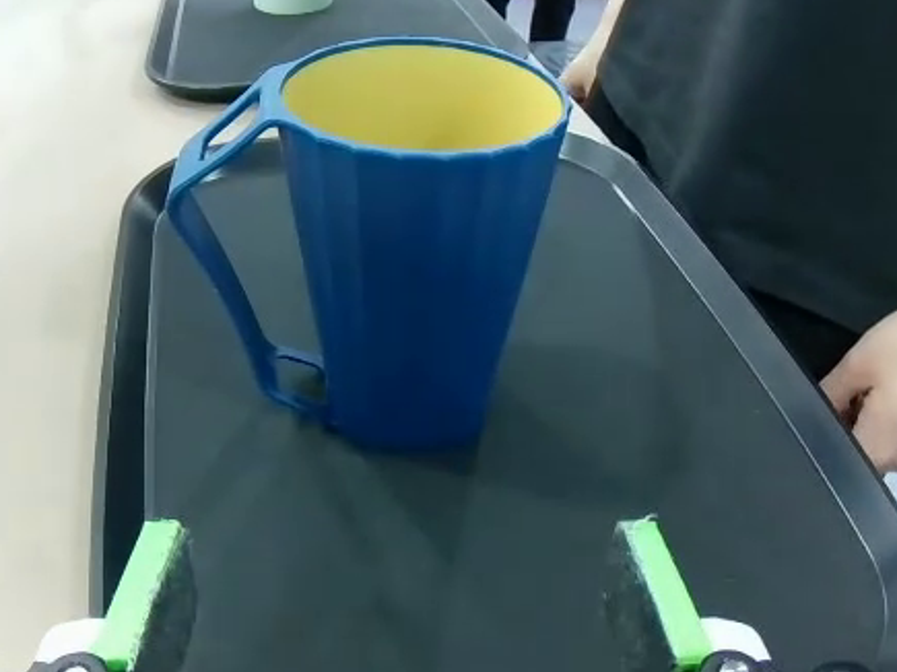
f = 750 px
<question>Can I get the width of the blue mug? Round it.</question>
<answer>about 0.10 m</answer>
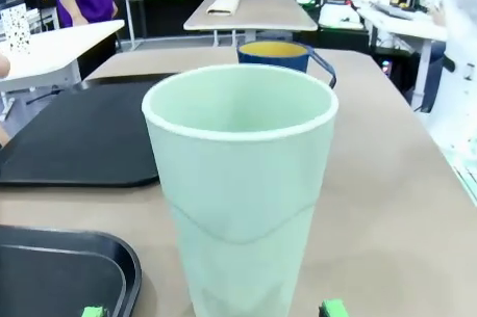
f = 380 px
<question>Can I get the width of the tumbler? Round it.</question>
<answer>about 0.07 m</answer>
